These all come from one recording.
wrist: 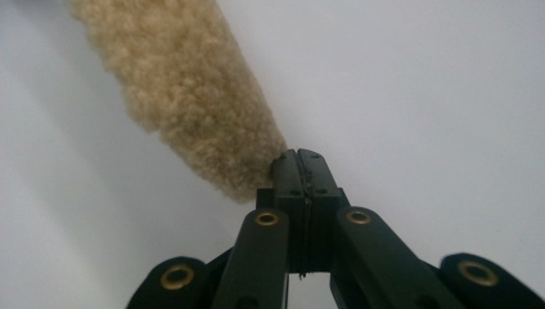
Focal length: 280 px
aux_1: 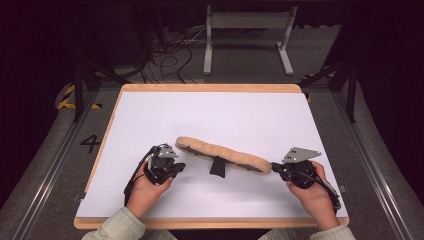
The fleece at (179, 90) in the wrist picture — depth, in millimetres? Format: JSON {"answer_mm": 90}
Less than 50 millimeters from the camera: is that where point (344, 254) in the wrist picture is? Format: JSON {"answer": false}
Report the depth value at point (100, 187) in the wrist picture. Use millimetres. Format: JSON {"answer_mm": 157}
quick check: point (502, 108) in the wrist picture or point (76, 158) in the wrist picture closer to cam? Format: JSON {"answer": "point (76, 158) in the wrist picture"}
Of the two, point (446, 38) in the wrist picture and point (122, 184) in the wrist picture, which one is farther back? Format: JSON {"answer": "point (446, 38) in the wrist picture"}
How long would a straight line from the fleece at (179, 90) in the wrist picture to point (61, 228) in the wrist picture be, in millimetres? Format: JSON {"answer_mm": 114}
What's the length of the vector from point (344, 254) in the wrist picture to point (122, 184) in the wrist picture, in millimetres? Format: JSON {"answer_mm": 139}
